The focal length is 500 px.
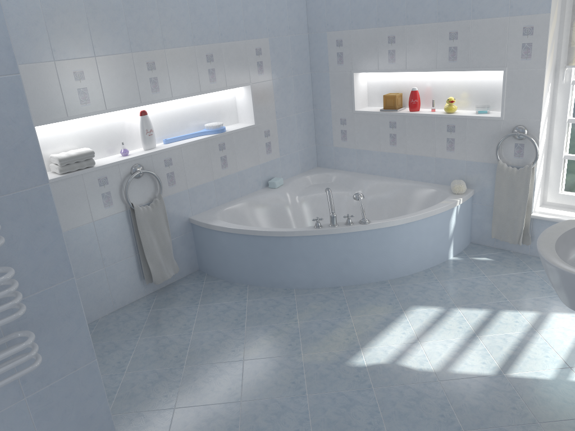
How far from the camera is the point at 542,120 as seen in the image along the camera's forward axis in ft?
11.0

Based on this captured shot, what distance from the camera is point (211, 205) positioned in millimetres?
3931

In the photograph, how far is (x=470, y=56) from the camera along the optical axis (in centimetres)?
352

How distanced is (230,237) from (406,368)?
5.06 feet

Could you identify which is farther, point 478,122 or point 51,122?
point 478,122

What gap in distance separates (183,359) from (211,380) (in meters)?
0.28

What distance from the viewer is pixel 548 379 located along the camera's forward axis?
8.01ft

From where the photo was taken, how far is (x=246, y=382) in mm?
2625

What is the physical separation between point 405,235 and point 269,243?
3.09ft

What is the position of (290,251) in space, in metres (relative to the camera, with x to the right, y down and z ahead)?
(0.02, 0.24, 3.42)

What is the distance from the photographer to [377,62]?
13.2 ft

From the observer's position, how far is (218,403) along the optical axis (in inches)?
98.2

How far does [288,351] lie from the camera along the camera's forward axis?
112 inches

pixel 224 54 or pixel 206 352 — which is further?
pixel 224 54

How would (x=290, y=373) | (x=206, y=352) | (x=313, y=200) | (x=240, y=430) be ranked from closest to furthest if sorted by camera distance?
(x=240, y=430), (x=290, y=373), (x=206, y=352), (x=313, y=200)

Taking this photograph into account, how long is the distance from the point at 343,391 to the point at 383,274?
1178 mm

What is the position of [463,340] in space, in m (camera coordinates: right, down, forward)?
(0.99, 0.70, 2.79)

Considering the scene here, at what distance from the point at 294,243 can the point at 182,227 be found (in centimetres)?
92

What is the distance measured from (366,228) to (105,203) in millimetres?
1735

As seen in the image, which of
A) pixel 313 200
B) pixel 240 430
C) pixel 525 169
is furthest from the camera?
pixel 313 200

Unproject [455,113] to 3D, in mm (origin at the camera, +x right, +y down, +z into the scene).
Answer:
(1282, -781, 3796)

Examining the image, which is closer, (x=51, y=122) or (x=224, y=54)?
(x=51, y=122)

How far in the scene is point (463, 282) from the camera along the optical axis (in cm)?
340
